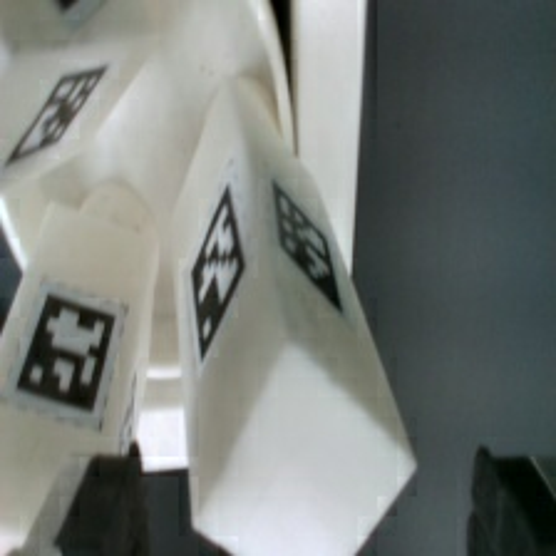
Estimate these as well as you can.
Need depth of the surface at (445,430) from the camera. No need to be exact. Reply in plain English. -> From the lens, the surface at (445,430) is about 0.22 m away.
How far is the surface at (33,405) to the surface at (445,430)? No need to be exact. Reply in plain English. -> The vector from the surface at (33,405) to the surface at (445,430) has a length of 0.20 m.
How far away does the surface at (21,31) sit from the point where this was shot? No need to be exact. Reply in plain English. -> From the lens, the surface at (21,31) is about 0.07 m away.
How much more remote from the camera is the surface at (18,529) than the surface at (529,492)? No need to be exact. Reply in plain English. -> Compared with the surface at (529,492), the surface at (18,529) is farther from the lens by 0.02 m.
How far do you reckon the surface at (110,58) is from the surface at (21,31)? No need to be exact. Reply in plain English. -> A string stretched from the surface at (110,58) to the surface at (21,31) would measure 0.03 m.
